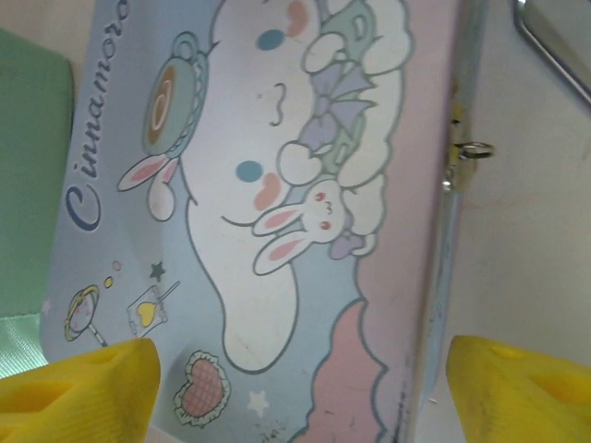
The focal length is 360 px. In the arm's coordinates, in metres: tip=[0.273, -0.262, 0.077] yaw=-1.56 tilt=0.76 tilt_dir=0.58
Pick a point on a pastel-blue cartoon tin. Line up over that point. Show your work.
Pastel-blue cartoon tin: pixel (277, 185)
Going straight down, the gripper lands at: (302, 356)
Offset right in the image ~ 0.001 m
Offset up in the image ~ 0.042 m
Image right, in the arm's axes = (cos(yaw), sin(yaw)) = (cos(-1.56), sin(-1.56)) = (0.011, -1.000)
Image up, in the arm's axes = (-sin(yaw), cos(yaw)) = (1.000, 0.011)
Move = offset right * image right + offset up * image up = 0.001 * (0.011, -1.000) + 0.042 * (1.000, 0.011) = (0.042, -0.001) m
Goal = tip + move = (0.273, -0.262) + (0.042, -0.001) = (0.315, -0.263) m
Distance to move = sqrt(0.042**2 + (-0.001)**2) = 0.042 m
Lined up before moving (within 0.02 m)? 0.042 >= 0.02, so no
